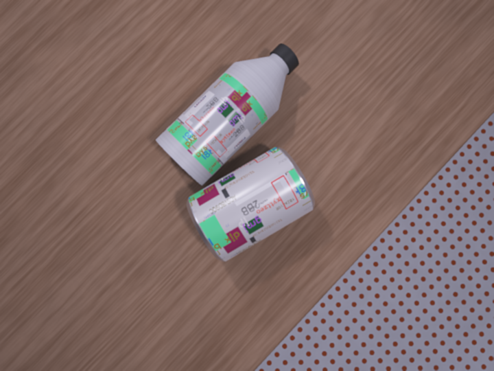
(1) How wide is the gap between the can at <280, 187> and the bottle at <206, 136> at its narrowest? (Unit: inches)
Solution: 0.2
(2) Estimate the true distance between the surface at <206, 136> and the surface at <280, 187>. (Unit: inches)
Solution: 3.3
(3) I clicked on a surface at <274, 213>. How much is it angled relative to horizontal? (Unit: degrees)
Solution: 31
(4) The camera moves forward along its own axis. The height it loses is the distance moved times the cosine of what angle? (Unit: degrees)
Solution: 4
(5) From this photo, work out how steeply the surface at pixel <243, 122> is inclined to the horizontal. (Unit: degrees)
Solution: 42
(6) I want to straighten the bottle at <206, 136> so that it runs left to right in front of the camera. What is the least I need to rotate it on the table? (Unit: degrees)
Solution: 45
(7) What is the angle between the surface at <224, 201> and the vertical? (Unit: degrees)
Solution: 69
